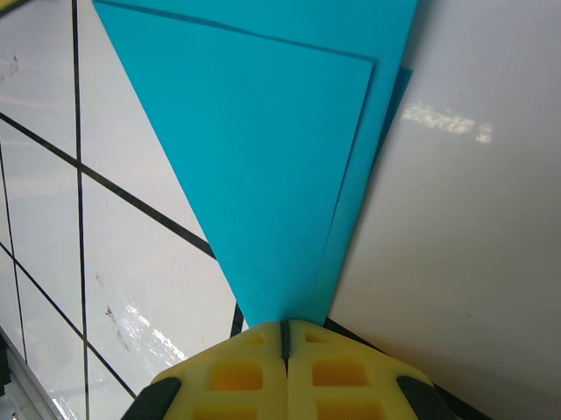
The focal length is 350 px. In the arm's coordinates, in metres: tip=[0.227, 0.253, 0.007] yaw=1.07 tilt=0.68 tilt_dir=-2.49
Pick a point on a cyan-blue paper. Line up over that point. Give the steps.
Cyan-blue paper: at (264, 95)
Where the gripper would land: (291, 338)
Offset right in the picture ≈ -0.001 m
Offset up in the picture ≈ 0.063 m
Picture right, in the arm's axes = (cos(yaw), sin(yaw)) = (cos(1.07), sin(1.07)) = (0.480, 0.877)
Picture up, in the arm's axes = (-sin(yaw), cos(yaw)) = (-0.877, 0.480)
Move = offset right × picture right + offset up × picture up = -0.001 × (0.480, 0.877) + 0.063 × (-0.877, 0.480) = (-0.056, 0.029) m
Goal = tip + move = (0.227, 0.253) + (-0.056, 0.029) = (0.171, 0.282) m
Distance to move = √((-0.056)² + 0.029²) = 0.063 m
Lined up before moving (within 0.02 m)? 0.063 ≥ 0.02, so no
